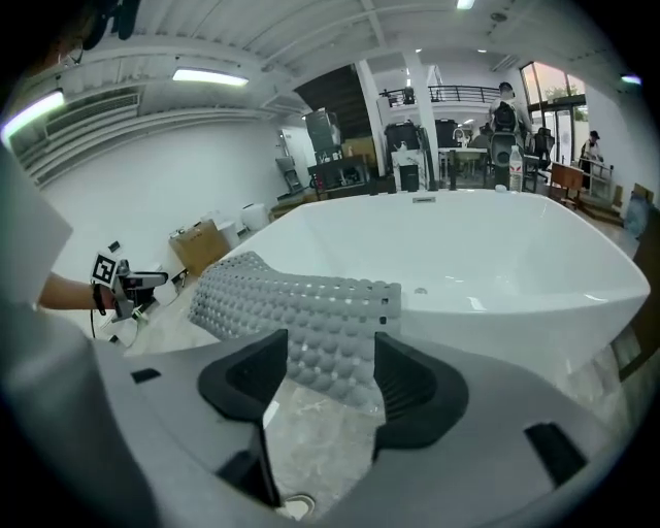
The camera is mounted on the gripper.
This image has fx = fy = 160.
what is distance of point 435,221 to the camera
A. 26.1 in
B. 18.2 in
A.
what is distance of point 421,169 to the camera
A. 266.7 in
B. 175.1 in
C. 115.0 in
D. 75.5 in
D.
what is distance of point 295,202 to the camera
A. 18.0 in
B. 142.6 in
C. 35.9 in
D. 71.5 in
B.
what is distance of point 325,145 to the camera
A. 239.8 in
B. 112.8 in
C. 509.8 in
B.
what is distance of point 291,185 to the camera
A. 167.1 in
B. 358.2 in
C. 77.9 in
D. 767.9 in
A.
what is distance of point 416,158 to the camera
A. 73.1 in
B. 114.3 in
A.
